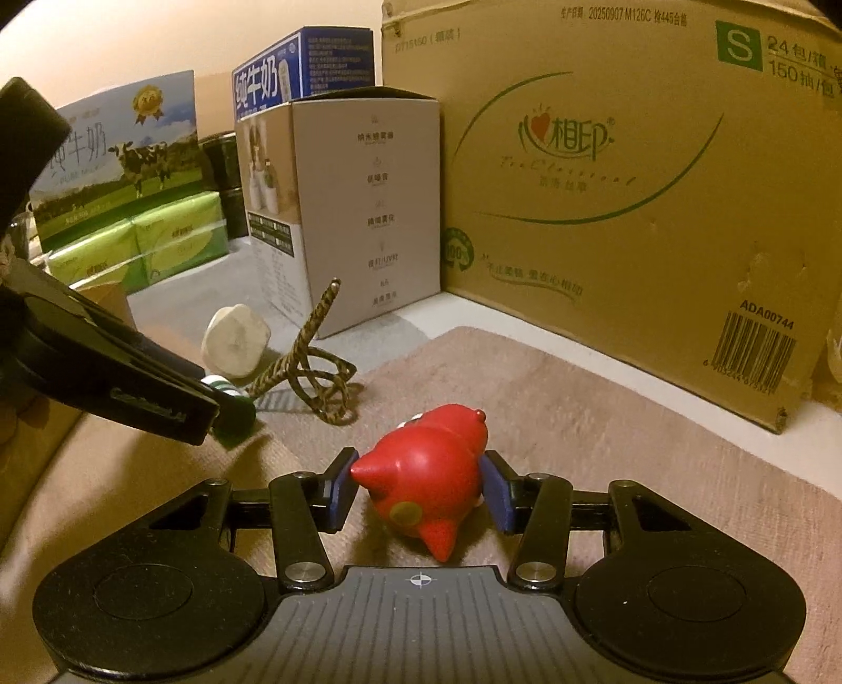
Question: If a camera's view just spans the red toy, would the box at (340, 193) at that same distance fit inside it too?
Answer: No

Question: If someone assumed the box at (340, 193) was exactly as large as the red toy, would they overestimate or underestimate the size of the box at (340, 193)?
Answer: Underestimate

